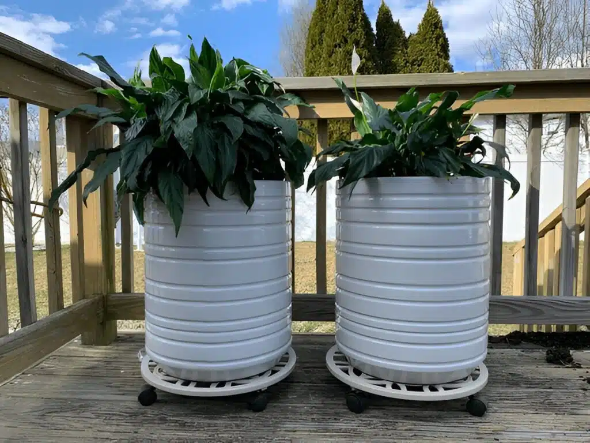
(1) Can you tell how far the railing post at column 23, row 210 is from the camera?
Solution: 1.55 m
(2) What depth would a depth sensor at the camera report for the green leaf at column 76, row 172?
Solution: 1.30 m
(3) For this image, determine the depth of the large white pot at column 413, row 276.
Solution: 1.31 m
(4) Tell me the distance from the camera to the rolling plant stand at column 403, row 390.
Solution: 1.34 m
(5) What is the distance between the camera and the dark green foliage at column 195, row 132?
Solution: 1.21 m
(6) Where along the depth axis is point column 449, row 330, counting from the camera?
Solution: 1.33 m
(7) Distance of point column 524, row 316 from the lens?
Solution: 1.83 m
